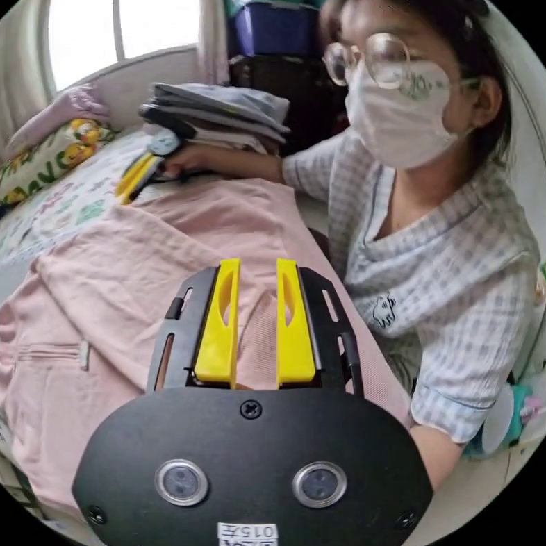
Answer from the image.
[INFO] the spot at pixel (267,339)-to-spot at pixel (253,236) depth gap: 6 inches
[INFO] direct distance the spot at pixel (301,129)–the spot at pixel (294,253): 72 inches
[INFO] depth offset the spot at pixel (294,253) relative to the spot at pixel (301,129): -46 inches
